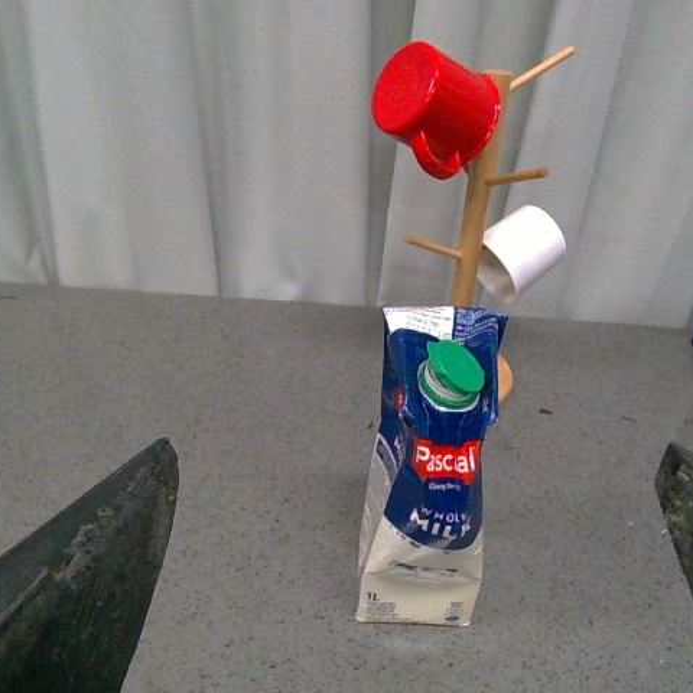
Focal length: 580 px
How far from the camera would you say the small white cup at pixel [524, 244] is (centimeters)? 51.2
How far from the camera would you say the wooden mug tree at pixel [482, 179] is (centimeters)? 47.5
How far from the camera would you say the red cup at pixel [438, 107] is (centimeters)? 39.5
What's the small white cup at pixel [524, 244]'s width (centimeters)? 6.2
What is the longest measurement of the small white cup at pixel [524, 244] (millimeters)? 89
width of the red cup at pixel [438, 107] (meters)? 0.093
